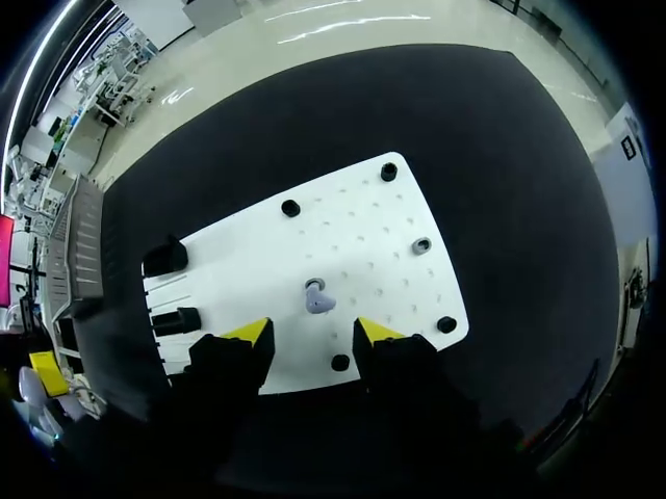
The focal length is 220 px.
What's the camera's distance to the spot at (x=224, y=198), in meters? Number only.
0.194
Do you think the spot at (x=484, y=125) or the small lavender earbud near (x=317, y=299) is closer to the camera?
small lavender earbud near (x=317, y=299)
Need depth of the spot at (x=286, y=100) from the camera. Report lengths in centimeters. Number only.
20.6
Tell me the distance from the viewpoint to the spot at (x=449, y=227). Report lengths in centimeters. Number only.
15.1
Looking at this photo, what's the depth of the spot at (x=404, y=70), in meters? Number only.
0.188
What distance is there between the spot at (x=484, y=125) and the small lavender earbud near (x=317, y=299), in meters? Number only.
0.236
